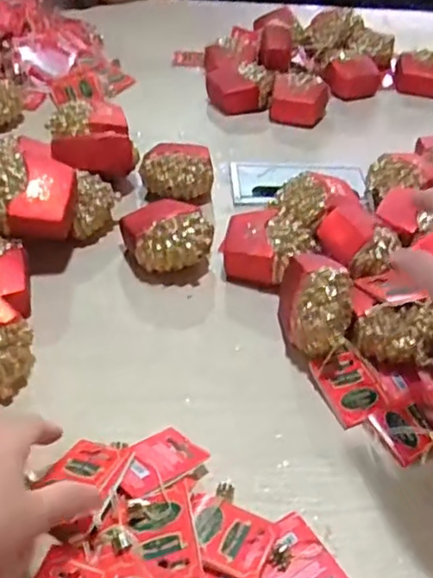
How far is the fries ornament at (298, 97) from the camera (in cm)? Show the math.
Edge pixels: (269, 100), (328, 100)
True size ≈ 7.6 cm
Size in pixels = 328 − 269 = 59 px
Focal length ≈ 620 px
Depth = focal length × true size / size in pixels = 620 × 7.6 / 59 = 79.9 cm
